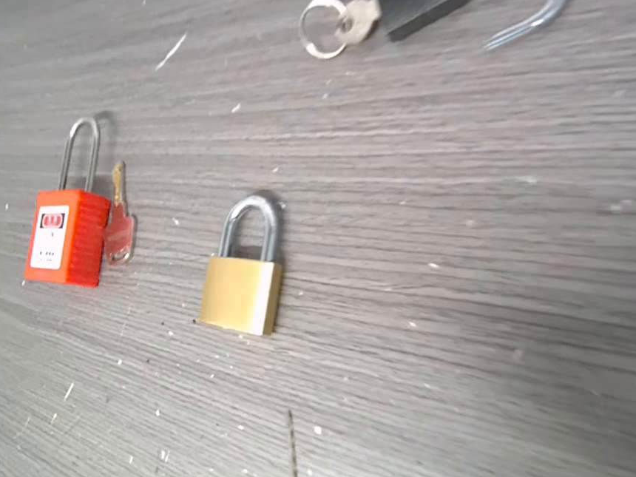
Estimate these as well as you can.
<question>If this photo were flipped top to bottom, would the red padlock at column 72, row 214 appear to the right or left of the small brass padlock at column 244, row 281?</question>
<answer>left</answer>
<question>A person stands across from the camera looking straight at it. To that person, is the red padlock at column 72, row 214 on the right or left side of the small brass padlock at column 244, row 281?</question>
<answer>right</answer>
